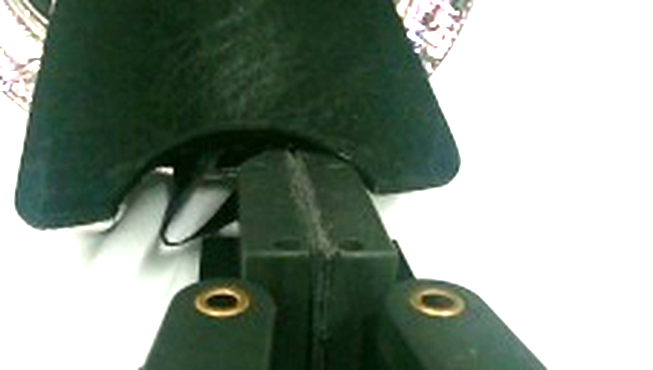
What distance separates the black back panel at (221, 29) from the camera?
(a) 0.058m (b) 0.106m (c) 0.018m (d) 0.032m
b
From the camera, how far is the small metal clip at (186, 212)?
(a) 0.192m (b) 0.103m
b
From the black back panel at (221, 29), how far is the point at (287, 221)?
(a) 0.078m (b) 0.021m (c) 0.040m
c
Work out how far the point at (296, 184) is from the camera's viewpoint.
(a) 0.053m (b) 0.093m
b
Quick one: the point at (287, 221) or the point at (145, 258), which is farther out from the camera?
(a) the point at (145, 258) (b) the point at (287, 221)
a
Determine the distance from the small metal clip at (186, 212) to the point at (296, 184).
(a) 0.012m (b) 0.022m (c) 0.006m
b
